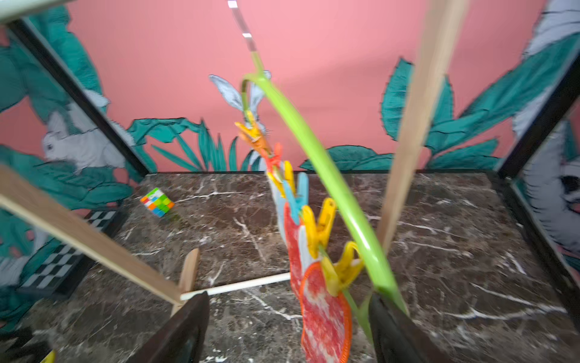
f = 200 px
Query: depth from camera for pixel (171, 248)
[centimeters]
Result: About 55.1 centimeters
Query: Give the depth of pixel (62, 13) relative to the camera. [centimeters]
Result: About 49.5 centimeters
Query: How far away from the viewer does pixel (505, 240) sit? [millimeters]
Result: About 406 millimeters
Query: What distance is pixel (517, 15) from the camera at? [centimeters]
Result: About 35.2 centimeters
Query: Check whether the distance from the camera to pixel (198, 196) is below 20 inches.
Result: No
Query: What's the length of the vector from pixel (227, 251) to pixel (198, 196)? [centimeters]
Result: About 24.0 centimeters
